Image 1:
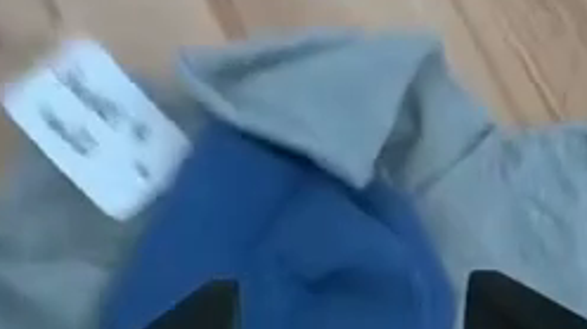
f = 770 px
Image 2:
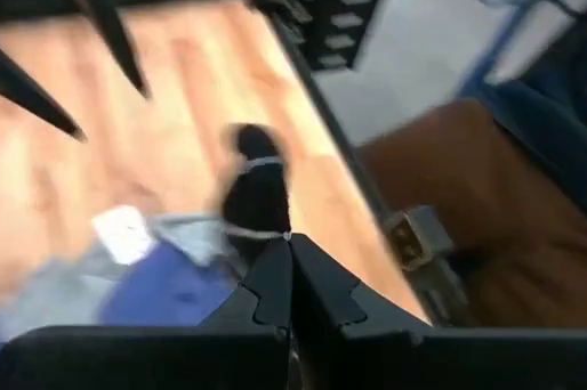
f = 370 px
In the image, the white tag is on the left.
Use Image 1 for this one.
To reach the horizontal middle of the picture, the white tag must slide right.
